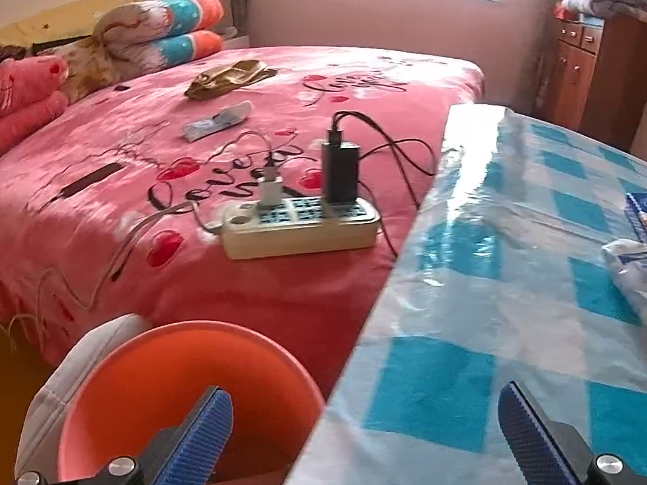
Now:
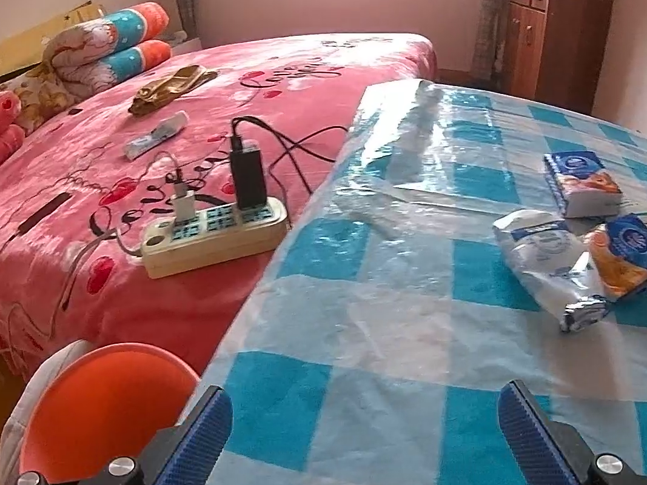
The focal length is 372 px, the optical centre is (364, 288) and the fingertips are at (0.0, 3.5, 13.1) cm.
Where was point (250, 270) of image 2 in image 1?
[342, 264]
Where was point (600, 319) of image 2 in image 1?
out of view
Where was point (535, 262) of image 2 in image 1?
[640, 283]
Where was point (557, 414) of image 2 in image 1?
out of view
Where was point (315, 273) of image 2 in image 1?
[461, 270]
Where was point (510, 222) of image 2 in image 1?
[615, 248]
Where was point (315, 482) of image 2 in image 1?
[494, 463]
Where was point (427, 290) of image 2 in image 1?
[558, 297]
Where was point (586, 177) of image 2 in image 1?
out of view
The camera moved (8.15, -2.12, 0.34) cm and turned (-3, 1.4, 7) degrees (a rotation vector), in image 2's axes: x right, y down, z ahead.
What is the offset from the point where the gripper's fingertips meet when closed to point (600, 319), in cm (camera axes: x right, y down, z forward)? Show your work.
Match in image 1: out of view, so can't triangulate
Depth ≈ 18.5 cm
Right of the camera ≈ 13.8 cm
Down from the camera ≈ 1.8 cm
Offset = (right, down, depth) − fingertips = (13.8, 1.8, 18.5) − (0.0, 3.5, 13.1) = (13.8, -1.7, 5.4) cm
Between the fingers? no
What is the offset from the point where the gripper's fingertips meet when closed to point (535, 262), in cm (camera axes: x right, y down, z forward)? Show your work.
Match in image 1: (640, 283)
Lens distortion: too large to triangulate
Depth ≈ 20.4 cm
Right of the camera ≈ 10.2 cm
Down from the camera ≈ -1.5 cm
Offset = (right, down, depth) − fingertips = (10.2, -1.5, 20.4) − (0.0, 3.5, 13.1) = (10.2, -5.0, 7.3) cm
Between the fingers? no
